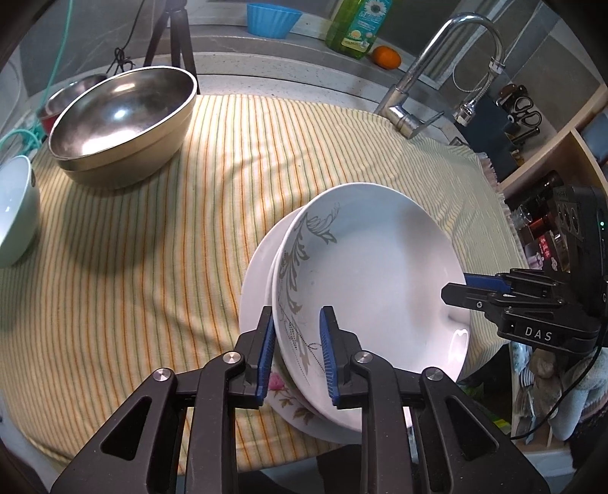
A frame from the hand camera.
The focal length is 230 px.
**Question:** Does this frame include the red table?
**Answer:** No.

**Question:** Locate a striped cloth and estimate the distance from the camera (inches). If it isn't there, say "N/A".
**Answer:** x=151, y=246, 6.2 in

